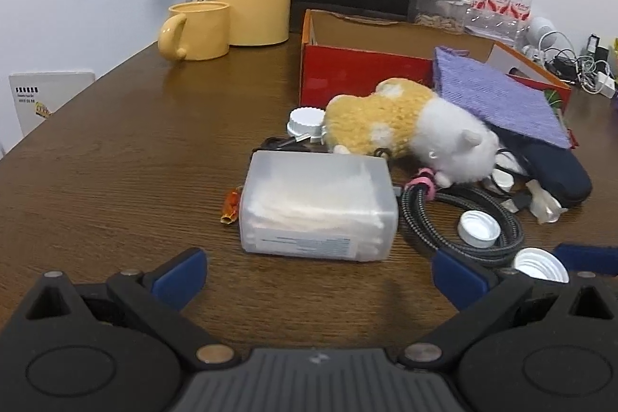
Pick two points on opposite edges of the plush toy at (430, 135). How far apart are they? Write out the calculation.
Real size ≈ 13.0 cm
Edge pixels: (329, 102), (495, 156)
Size in pixels = √((495 − 329)² + (156 − 102)²) = 175 px
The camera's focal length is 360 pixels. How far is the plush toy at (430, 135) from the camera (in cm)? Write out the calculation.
Depth = focal length × real size ÷ size in pixels = 360 × 13.0 ÷ 175 = 26.7 cm
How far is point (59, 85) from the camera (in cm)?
86.3
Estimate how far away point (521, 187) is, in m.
0.278
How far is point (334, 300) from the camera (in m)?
0.179
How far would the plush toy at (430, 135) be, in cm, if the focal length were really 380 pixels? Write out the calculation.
Depth = focal length × real size ÷ size in pixels = 380 × 13.0 ÷ 175 = 28.2 cm
